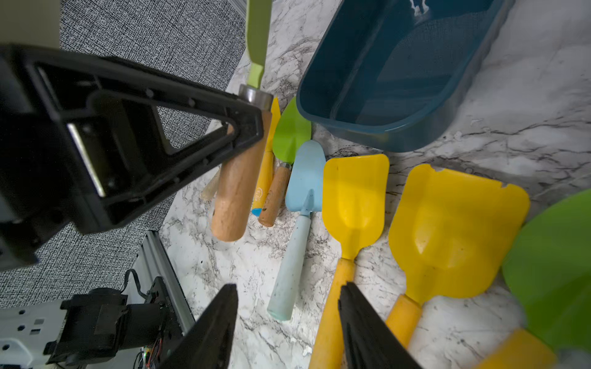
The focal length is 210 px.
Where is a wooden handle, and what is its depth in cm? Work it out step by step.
Position in the image: (275, 196)
Opposite edges: (264, 225), (286, 167)
Apparent span = sqrt((286 - 264)^2 + (225 - 167)^2) = 62 px
True span: about 8.3 cm
Distance = focal length * true span / apparent span = 210 * 8.3 / 62 = 28.1 cm
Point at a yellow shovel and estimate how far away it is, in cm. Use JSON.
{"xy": [458, 219], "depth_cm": 15.5}
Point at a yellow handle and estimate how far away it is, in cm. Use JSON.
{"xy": [329, 345], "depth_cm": 17.4}
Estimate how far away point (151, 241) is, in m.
0.60
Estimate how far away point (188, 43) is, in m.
0.63
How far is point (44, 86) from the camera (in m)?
0.07
